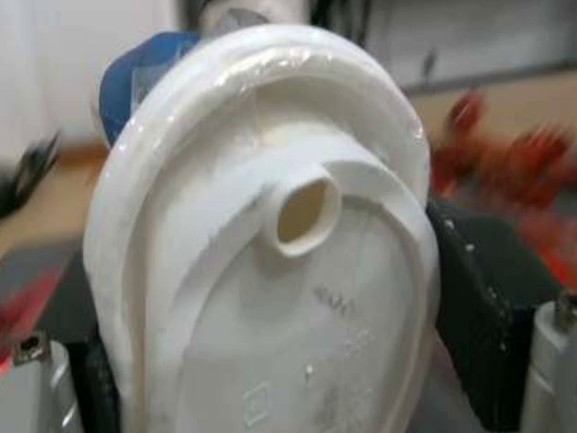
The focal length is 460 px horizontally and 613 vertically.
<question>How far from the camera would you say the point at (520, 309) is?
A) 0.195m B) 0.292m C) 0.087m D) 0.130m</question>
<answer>C) 0.087m</answer>
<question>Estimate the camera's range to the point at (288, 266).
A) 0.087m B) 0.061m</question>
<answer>A) 0.087m</answer>
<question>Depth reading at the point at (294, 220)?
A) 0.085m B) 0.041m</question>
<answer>A) 0.085m</answer>
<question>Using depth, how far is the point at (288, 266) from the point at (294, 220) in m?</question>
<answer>0.007m</answer>
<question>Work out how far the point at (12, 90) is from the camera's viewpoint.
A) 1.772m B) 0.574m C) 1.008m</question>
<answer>B) 0.574m</answer>
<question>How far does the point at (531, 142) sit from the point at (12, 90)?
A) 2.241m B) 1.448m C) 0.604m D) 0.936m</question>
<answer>C) 0.604m</answer>
